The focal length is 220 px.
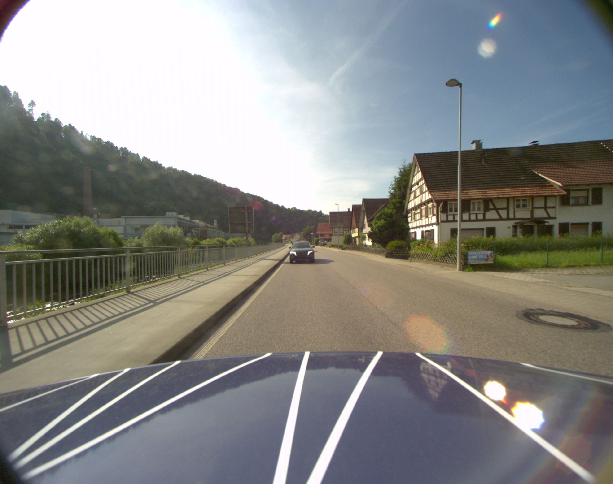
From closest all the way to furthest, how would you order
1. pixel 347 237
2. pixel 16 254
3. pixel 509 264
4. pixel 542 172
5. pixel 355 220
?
pixel 509 264 → pixel 542 172 → pixel 16 254 → pixel 347 237 → pixel 355 220

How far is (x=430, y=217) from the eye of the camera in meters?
20.0

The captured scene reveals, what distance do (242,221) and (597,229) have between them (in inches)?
1107

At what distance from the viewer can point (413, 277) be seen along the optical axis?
9.53 m

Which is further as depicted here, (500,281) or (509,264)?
(509,264)

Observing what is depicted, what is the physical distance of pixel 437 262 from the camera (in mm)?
10992

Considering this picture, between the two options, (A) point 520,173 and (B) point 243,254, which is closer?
(B) point 243,254

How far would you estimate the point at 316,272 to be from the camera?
11992 mm

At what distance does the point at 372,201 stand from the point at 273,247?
21028 mm

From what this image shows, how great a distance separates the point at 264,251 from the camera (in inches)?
1072

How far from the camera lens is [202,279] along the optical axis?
8695 millimetres

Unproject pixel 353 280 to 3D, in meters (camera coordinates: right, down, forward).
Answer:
(1.96, 1.54, 9.27)

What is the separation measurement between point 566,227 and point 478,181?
6914 millimetres

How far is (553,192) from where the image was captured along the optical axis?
55.0 feet

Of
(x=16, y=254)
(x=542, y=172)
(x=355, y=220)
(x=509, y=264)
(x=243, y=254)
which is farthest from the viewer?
(x=355, y=220)

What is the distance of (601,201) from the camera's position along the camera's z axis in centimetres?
1629

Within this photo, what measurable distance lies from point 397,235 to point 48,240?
45728 mm

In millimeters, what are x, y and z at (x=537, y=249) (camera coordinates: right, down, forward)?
(13202, 311, 12360)

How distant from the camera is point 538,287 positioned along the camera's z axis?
6558 millimetres

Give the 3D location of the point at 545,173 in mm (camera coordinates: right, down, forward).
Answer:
(20068, -5992, 18205)

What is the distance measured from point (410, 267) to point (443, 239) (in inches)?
338

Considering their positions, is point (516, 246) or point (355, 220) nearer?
point (516, 246)

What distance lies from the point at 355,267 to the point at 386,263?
127 inches
